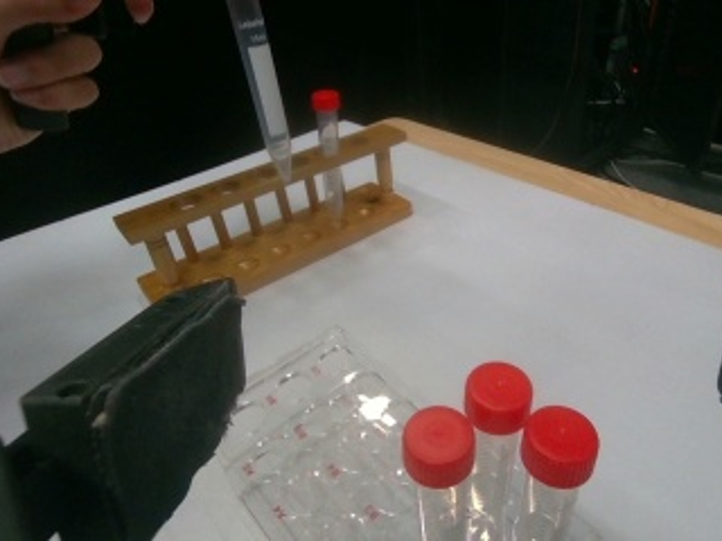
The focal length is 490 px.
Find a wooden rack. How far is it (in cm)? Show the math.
Position in the image: (283, 244)
Opposite edges: (153, 264), (390, 182)
Apparent span = √((390 - 153)² + (264 - 182)²) = 251 px
True span ≈ 21.6 cm
Distance = focal length · true span / apparent span = 490 · 21.6 / 251 = 42.2 cm
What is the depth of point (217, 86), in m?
1.17
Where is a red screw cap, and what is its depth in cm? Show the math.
Position in the image: (558, 442)
Opposite edges: (549, 486), (568, 409)
Apparent span = √((568 - 549)² + (486 - 409)²) = 79 px
True span ≈ 2.2 cm
Distance = focal length · true span / apparent span = 490 · 2.2 / 79 = 13.6 cm
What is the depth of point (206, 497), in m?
0.26
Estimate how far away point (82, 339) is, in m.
0.36
